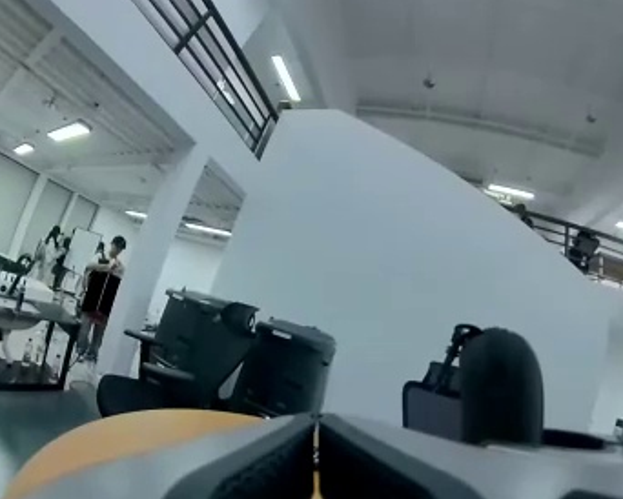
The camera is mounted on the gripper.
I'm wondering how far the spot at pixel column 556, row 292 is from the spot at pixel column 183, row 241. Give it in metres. Approx. 7.054m
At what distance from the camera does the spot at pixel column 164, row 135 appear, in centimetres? Approx. 276.1cm
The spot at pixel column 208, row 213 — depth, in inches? Approx. 197.5in
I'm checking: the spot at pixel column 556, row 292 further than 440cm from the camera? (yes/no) No
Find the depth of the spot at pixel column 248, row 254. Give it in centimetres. Approx. 290.3cm
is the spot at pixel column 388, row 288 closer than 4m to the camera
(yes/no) Yes
